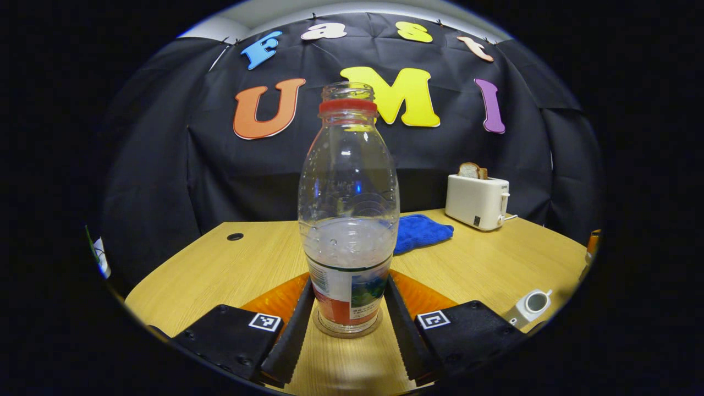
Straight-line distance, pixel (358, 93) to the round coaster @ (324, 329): 229 mm.
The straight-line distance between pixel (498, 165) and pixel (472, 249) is 521 mm.
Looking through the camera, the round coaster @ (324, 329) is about 133 mm away.
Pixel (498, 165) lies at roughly 524 mm from the camera.
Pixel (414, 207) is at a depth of 557 mm.
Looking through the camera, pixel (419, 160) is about 512 mm away.
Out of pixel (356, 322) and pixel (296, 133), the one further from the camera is pixel (296, 133).
